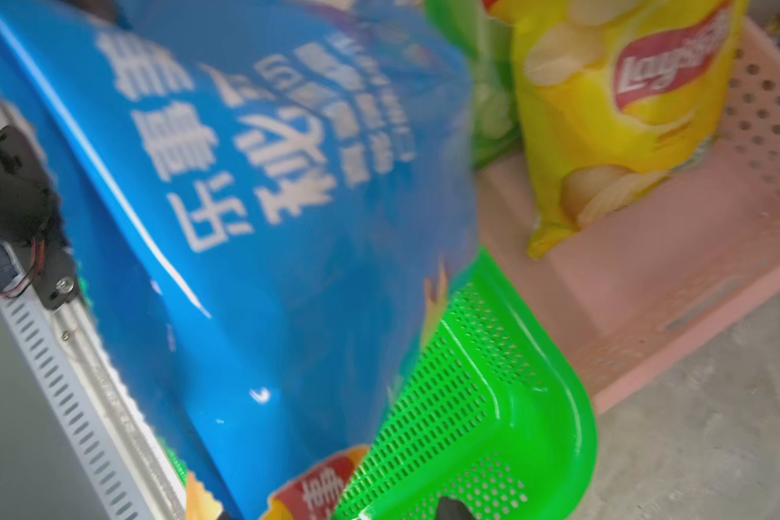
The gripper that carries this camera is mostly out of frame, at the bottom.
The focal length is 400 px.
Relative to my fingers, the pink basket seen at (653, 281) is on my right.
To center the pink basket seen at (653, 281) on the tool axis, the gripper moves 269 mm right and 63 mm down.
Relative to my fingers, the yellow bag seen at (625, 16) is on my right.
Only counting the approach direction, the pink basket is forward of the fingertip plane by 256 mm.
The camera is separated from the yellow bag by 232 mm.
